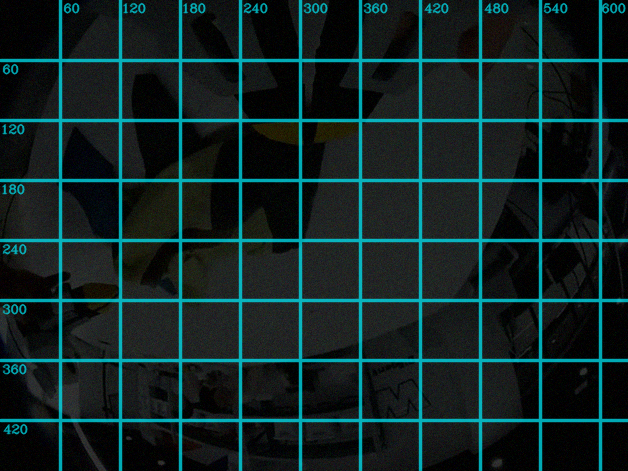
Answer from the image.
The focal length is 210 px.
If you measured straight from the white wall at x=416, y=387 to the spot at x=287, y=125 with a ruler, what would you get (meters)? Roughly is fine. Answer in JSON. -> {"value_m": 2.7}
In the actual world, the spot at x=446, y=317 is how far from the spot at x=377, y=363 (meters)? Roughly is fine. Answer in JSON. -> {"value_m": 1.0}
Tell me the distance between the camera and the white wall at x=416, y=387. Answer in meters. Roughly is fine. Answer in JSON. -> {"value_m": 1.7}
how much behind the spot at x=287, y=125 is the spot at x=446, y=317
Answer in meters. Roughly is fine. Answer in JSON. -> {"value_m": 1.7}
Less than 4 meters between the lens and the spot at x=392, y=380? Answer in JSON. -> {"value": true}
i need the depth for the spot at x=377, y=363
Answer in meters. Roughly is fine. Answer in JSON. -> {"value_m": 2.0}
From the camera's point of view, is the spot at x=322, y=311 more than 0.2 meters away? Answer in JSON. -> {"value": true}
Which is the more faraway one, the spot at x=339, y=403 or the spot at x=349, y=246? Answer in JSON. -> {"value": "spot at x=339, y=403"}
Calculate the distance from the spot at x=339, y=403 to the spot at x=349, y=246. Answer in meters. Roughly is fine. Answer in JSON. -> {"value_m": 2.6}
